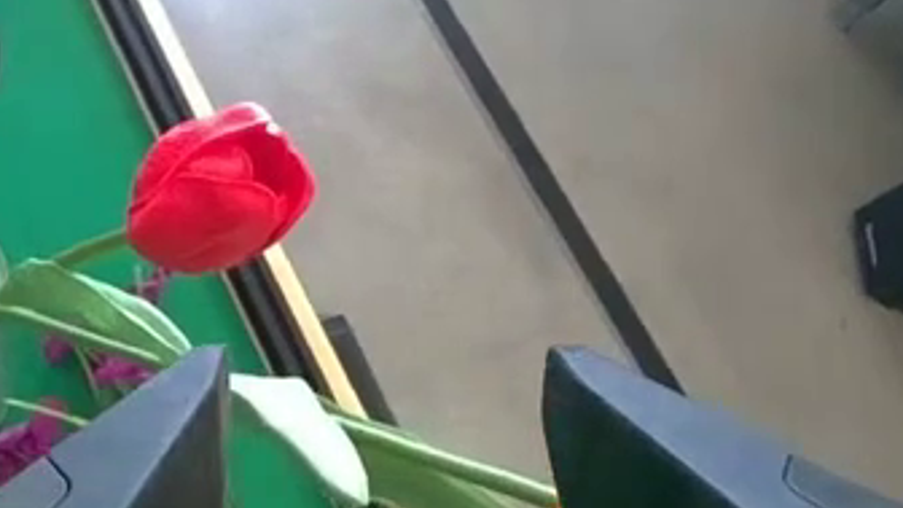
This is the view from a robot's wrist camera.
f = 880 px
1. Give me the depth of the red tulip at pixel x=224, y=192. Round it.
Roughly 18 cm
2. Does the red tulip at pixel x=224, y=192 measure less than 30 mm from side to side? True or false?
False
